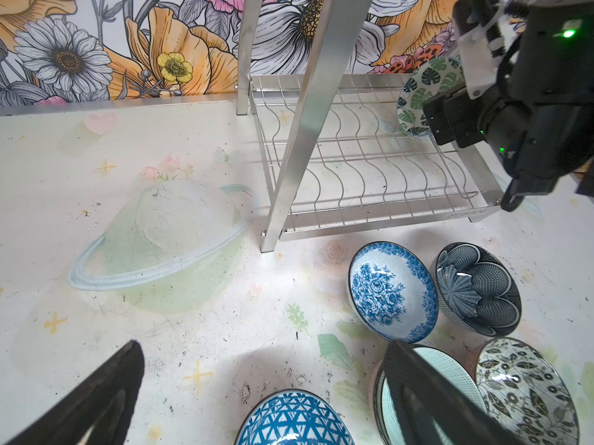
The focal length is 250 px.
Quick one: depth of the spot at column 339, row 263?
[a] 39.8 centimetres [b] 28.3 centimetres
[a] 39.8 centimetres
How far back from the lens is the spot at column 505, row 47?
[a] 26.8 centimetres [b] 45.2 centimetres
[a] 26.8 centimetres
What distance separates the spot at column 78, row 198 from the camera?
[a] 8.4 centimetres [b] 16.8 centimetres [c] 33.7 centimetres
[c] 33.7 centimetres
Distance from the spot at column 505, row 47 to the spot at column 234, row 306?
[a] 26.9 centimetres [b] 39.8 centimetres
[b] 39.8 centimetres
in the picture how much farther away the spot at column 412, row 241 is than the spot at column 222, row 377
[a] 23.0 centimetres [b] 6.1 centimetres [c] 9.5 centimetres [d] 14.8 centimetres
[d] 14.8 centimetres
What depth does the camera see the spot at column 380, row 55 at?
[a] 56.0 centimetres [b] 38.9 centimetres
[a] 56.0 centimetres
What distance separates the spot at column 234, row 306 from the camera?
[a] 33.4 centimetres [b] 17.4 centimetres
[a] 33.4 centimetres
